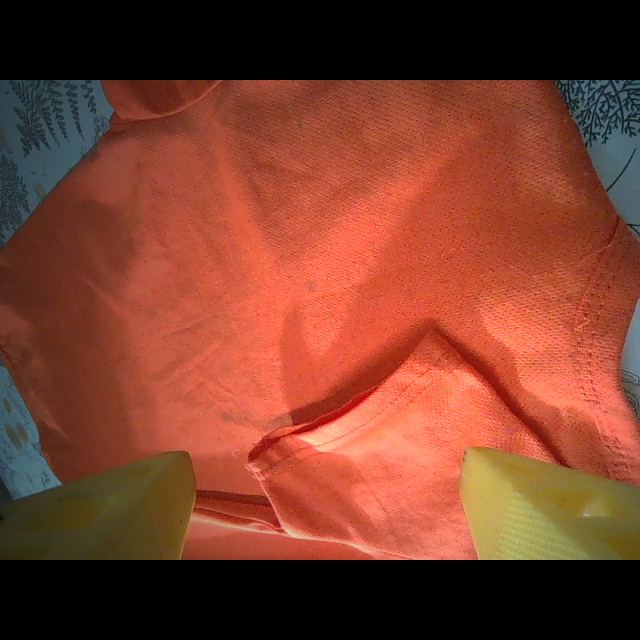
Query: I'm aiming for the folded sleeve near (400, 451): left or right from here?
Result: right
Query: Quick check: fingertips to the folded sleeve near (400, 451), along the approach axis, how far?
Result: roughly 3 inches
